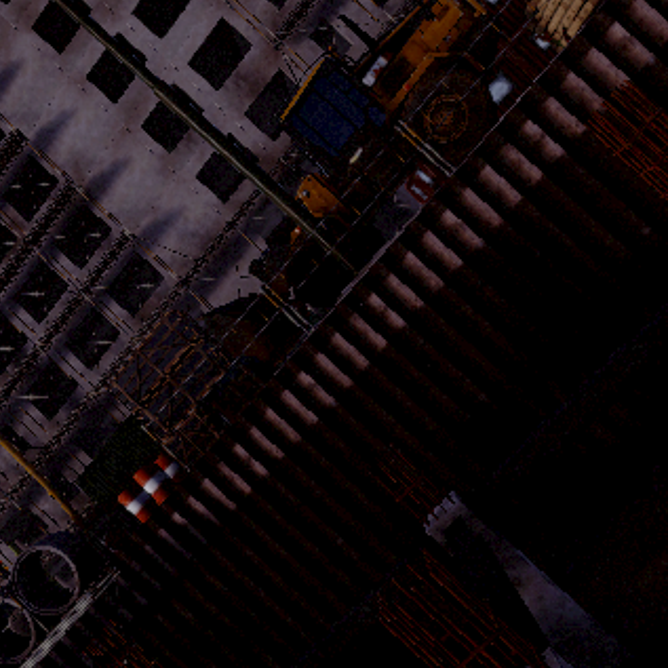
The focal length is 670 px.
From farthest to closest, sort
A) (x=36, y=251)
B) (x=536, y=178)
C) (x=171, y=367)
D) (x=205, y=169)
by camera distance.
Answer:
(x=205, y=169)
(x=36, y=251)
(x=171, y=367)
(x=536, y=178)

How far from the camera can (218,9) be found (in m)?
37.8

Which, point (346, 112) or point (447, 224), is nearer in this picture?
point (447, 224)

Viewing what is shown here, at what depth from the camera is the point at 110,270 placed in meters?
37.8

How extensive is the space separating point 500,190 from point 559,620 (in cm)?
783

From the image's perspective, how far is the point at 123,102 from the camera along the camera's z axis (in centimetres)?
3793

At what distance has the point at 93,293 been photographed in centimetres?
3782

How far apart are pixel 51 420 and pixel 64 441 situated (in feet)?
4.76

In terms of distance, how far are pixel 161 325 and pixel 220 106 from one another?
85.4 feet

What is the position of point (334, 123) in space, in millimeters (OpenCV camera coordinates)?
(-328, -10486, 37542)

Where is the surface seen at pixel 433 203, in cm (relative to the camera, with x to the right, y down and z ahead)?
(173, -229, 1351)

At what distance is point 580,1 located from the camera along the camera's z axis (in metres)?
14.6

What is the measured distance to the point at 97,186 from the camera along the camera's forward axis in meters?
37.9

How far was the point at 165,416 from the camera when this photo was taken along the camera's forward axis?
1455 centimetres

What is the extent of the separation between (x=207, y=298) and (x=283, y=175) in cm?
750

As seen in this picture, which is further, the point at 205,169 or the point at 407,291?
the point at 205,169

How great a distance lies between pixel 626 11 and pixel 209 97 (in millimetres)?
27747

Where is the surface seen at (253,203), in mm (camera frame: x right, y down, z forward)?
(-4506, -6669, 37368)

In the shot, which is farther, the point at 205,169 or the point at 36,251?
the point at 205,169

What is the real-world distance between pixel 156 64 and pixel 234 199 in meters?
8.12

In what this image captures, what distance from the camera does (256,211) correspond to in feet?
123

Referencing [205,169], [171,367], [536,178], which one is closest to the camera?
[536,178]

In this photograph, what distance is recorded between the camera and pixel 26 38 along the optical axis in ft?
125
